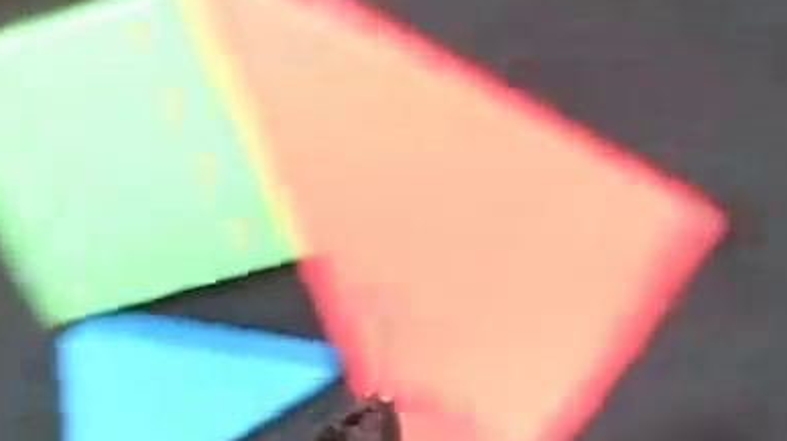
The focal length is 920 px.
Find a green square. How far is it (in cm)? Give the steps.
Position in the image: (100, 141)
Edge pixels: (43, 15), (142, 302)
Span in pixels = √((142 - 43)² + (302 - 15)²) = 304 px
Actual span ≈ 3.8 cm
Distance from the camera = focal length · actual span / span in pixels = 920 · 3.8 / 304 = 11.5 cm
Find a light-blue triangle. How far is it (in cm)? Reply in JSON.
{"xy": [161, 407], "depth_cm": 13.3}
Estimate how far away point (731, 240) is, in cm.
13.5
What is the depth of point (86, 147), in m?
0.12
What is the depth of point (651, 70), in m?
0.12
